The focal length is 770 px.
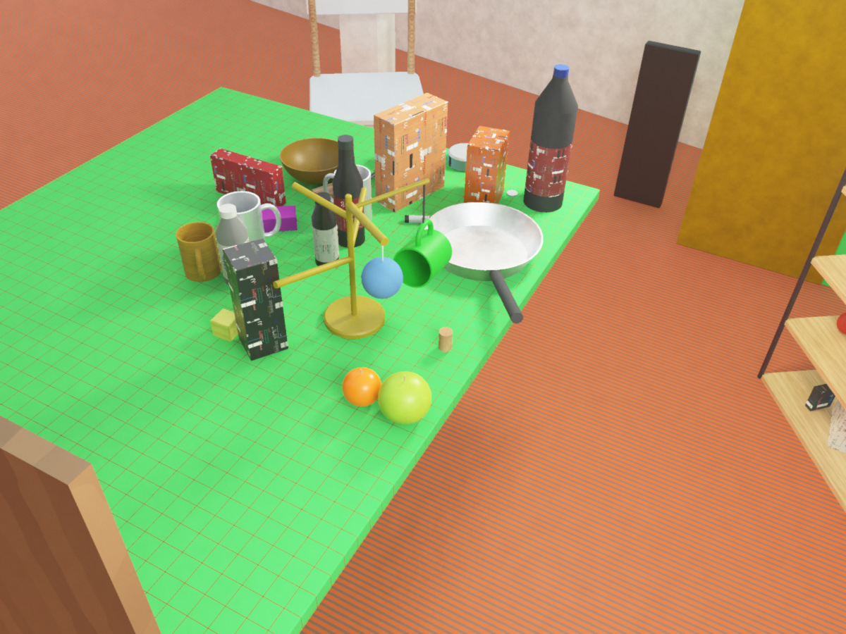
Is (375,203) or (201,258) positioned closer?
(201,258)

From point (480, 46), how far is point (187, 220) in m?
2.92

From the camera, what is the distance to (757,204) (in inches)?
109.97

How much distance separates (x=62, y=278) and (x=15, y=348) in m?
0.20

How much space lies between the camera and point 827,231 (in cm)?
272.8

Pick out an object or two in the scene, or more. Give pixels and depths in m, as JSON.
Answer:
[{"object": "cylinder", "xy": [445, 339], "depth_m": 1.323}, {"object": "pan", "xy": [489, 244], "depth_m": 1.585}]

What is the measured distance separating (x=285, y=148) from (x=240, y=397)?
735 mm

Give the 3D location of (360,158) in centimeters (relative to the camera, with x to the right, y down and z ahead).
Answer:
(-15.1, -38.2, 185.5)

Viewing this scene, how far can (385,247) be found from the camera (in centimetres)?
157.7

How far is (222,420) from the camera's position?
1.21 metres

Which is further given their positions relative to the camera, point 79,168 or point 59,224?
point 79,168

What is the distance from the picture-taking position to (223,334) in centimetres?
134.6

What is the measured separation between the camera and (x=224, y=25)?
187.50 inches

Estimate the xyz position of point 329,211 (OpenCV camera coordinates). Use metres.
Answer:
(-0.176, -0.199, 1.448)

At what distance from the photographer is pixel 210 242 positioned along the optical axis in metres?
1.44

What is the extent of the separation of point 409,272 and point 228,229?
1.115 feet

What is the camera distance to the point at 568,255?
9.753ft

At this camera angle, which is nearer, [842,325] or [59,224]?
[59,224]
